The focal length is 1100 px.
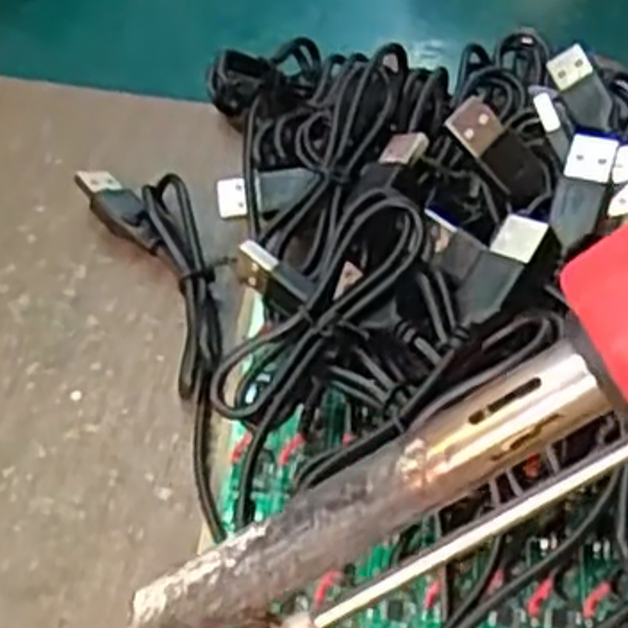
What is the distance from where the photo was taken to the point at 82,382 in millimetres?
322

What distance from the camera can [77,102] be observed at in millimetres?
396

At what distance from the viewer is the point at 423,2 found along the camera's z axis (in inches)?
19.13

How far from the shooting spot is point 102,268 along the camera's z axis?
34.8 centimetres

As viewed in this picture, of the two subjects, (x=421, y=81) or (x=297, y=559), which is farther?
(x=421, y=81)

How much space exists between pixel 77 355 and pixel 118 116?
10.3 centimetres

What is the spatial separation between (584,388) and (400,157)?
0.519 feet

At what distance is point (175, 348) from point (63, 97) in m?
0.123

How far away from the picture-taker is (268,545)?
17.6cm

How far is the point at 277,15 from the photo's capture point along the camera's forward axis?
1.548 ft

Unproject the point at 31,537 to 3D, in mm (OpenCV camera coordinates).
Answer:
(-73, 58, 293)

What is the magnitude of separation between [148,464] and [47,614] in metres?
0.047

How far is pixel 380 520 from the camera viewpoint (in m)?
0.172

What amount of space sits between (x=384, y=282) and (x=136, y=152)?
12.3 centimetres

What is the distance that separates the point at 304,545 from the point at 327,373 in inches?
4.82

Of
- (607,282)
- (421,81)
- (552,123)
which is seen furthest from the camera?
(421,81)

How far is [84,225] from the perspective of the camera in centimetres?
35.7

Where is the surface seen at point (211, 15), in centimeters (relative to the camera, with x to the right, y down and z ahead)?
(-4.4, -13.0, 47.8)

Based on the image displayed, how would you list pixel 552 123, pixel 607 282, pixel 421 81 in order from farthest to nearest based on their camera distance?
pixel 421 81
pixel 552 123
pixel 607 282

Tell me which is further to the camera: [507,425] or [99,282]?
[99,282]

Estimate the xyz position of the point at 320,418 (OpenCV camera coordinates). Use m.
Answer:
(0.002, 0.029, 0.307)

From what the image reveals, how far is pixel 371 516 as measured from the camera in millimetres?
171
